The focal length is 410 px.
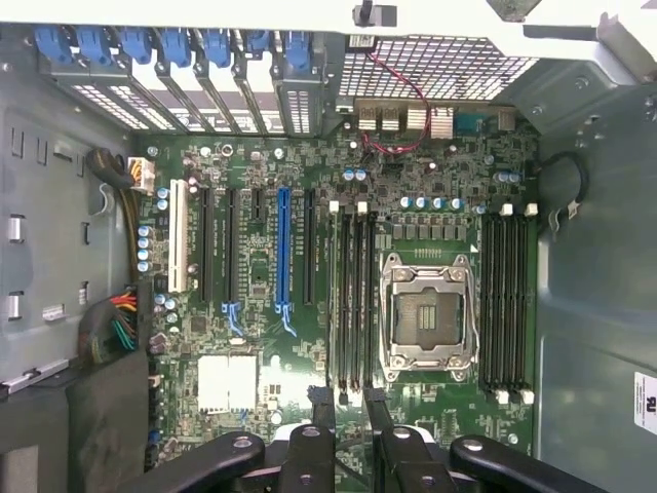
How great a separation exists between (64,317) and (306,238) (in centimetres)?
17.4

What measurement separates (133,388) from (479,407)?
0.27 m

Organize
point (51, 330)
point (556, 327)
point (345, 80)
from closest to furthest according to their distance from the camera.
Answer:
1. point (51, 330)
2. point (345, 80)
3. point (556, 327)

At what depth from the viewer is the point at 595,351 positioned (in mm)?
267

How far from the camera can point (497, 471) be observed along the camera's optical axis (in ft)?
0.30

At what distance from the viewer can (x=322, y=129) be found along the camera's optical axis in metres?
0.33

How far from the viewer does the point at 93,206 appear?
273mm

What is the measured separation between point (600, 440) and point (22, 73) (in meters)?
0.40

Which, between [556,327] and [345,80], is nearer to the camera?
[345,80]

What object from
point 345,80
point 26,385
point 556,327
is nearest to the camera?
point 26,385

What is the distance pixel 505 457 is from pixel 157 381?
0.29 metres

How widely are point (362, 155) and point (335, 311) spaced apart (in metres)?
0.13

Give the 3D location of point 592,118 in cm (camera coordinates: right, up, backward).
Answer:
(16.5, 8.2, -24.8)

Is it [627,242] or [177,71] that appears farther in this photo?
[627,242]

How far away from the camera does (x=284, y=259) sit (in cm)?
32.4

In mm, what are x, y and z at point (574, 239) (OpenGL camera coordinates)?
(181, 8, -294)

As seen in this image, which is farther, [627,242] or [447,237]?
[447,237]

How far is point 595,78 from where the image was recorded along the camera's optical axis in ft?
0.69

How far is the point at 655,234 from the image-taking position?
0.722 feet

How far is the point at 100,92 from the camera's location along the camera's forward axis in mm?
239

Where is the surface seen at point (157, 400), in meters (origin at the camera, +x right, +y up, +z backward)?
(-0.137, -0.120, -0.322)

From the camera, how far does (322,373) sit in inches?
13.00

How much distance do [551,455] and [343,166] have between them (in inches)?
11.08
